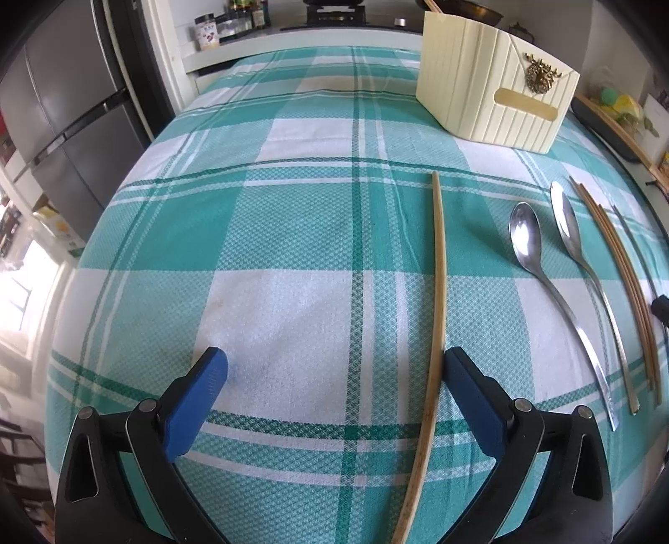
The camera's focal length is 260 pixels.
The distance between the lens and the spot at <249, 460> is 8.6 cm.
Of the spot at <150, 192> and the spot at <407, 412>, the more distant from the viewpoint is the spot at <150, 192>.
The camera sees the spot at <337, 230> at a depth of 14.6 cm.
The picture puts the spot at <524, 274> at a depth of 12.8 cm.
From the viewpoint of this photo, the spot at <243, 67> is 38.6 cm away.
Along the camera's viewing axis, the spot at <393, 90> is 26.7 cm out.
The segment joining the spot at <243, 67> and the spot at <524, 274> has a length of 59.4 cm.
